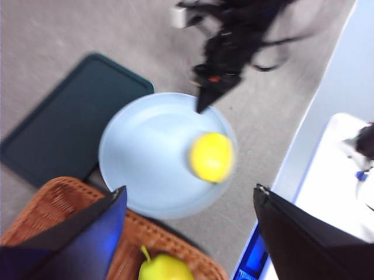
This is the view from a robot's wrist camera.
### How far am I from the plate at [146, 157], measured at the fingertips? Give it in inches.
~13.5 in

